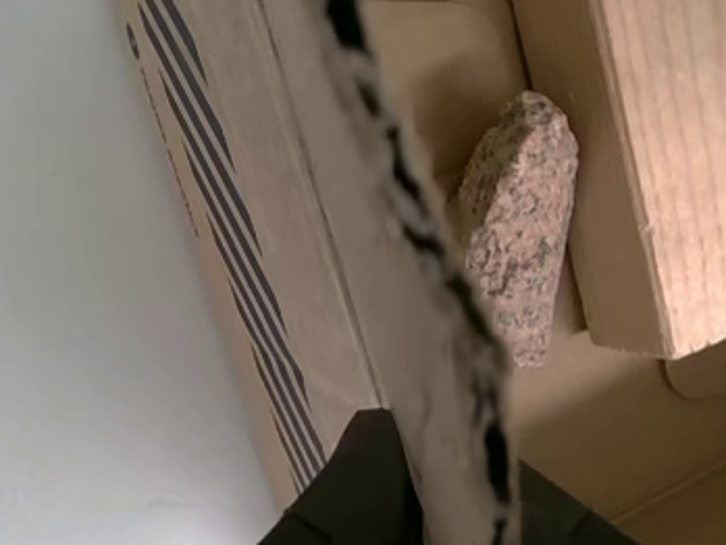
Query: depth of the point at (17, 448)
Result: 19.2 centimeters.
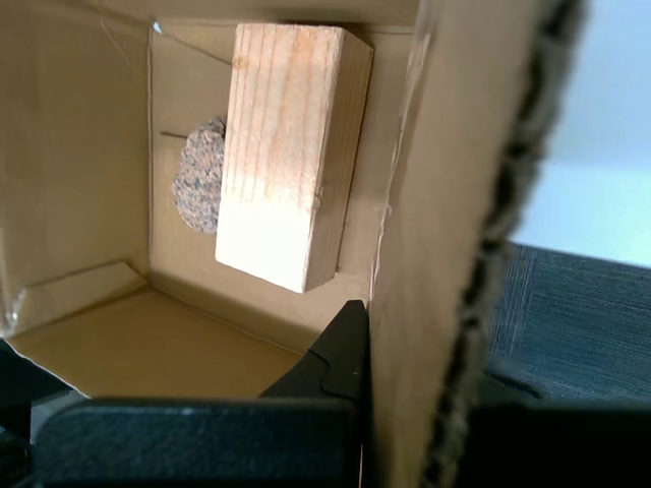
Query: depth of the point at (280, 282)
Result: 21.0 centimeters.
